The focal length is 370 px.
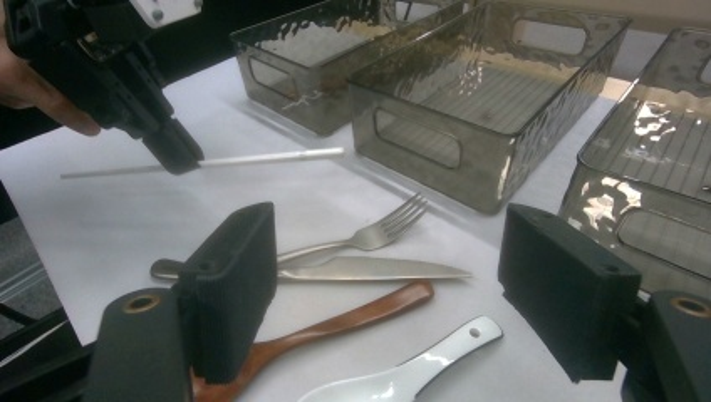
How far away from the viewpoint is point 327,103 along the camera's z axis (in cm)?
36.4

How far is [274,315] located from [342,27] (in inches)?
17.22

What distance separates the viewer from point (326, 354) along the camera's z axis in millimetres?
218

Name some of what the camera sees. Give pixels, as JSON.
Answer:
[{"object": "chopstick", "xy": [270, 158]}]

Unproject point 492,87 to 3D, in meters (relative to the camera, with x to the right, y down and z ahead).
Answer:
(0.162, -0.134, 0.429)

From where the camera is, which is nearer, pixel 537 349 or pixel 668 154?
pixel 537 349

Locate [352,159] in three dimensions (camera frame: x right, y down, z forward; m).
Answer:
(-0.002, -0.040, 0.356)

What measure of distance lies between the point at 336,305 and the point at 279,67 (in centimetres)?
25.0

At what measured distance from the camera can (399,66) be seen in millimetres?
360

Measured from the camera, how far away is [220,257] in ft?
0.223

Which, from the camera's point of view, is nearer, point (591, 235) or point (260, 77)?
point (591, 235)

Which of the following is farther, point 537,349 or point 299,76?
point 299,76

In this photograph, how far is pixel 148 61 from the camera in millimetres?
272

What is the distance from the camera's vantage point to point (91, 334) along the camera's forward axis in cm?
24.2

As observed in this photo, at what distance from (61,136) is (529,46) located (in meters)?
0.572

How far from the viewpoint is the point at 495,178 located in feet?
0.856

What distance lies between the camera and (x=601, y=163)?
12.55 inches

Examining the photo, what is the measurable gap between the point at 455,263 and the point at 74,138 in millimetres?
452
